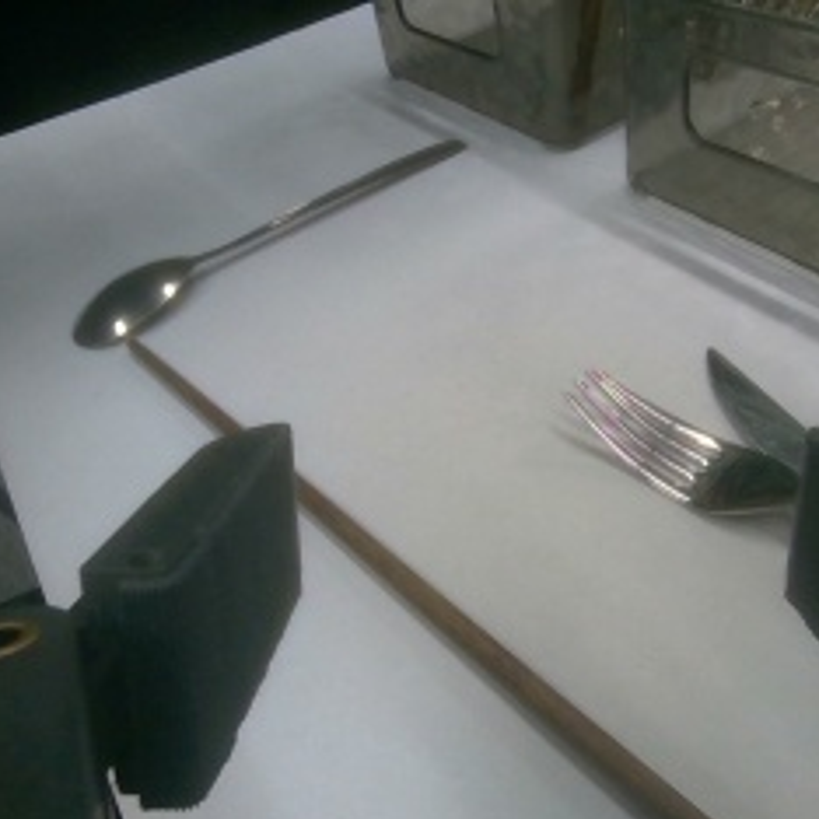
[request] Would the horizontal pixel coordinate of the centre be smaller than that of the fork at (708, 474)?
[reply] yes
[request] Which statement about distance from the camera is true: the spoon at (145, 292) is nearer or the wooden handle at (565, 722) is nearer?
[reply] the wooden handle is nearer
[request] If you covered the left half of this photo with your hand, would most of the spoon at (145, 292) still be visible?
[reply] no
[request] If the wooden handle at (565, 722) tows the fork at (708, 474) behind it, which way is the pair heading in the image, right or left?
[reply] left
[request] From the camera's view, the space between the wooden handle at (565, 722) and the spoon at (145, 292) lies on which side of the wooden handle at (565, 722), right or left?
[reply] left
